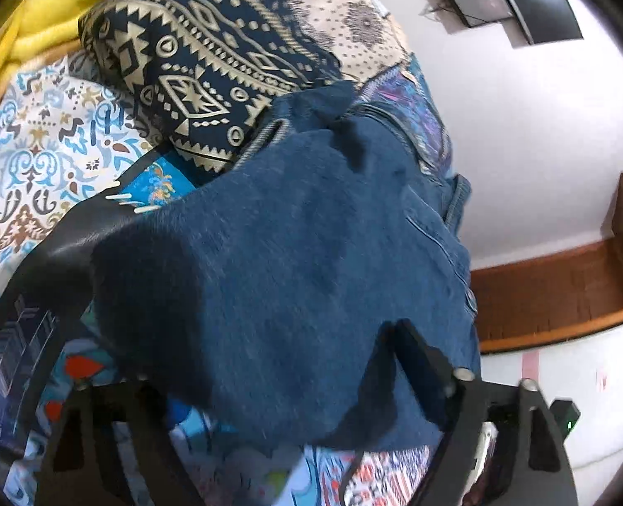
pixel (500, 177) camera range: 1.31 m
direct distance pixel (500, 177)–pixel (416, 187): 1.67 m
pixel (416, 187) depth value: 0.22 m
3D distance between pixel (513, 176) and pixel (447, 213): 1.64 m
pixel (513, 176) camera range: 1.26 m
